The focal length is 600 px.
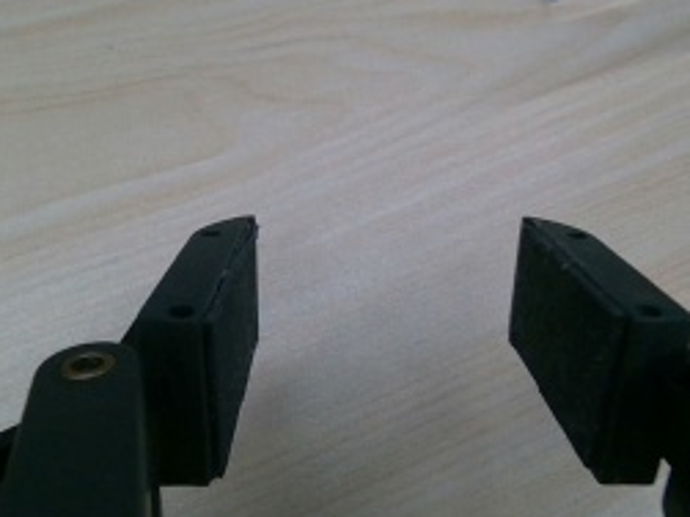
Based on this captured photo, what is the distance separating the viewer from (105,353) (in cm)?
7.3

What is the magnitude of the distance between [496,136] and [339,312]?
2.61 inches

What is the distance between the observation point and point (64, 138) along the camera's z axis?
14.8 cm

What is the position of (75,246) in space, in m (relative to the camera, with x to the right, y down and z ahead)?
(-0.061, -0.003, 0.134)

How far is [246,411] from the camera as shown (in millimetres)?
120

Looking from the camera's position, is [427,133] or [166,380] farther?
[427,133]

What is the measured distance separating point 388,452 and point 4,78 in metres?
0.135

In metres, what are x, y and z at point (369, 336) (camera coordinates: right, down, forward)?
(0.005, 0.017, 0.129)

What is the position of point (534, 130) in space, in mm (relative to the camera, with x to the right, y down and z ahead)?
(51, -34, 160)

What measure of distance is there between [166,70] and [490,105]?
0.290 feet

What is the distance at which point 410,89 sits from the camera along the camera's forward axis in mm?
164

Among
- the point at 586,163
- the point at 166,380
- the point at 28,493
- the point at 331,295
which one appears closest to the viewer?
the point at 28,493

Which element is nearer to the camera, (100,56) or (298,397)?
(298,397)

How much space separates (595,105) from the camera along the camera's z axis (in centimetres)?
16.6

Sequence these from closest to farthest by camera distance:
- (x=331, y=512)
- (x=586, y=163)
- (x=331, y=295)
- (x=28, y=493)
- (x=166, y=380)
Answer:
(x=28, y=493)
(x=166, y=380)
(x=331, y=512)
(x=331, y=295)
(x=586, y=163)

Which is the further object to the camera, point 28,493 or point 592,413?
point 592,413

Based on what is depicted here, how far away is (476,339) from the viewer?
130mm

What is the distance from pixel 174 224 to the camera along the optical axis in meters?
0.139

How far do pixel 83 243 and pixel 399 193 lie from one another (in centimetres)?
7.5

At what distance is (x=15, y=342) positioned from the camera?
12.3cm

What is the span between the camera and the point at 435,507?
0.372 feet

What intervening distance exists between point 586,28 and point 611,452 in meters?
0.145

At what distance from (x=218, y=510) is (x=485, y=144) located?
0.108 meters
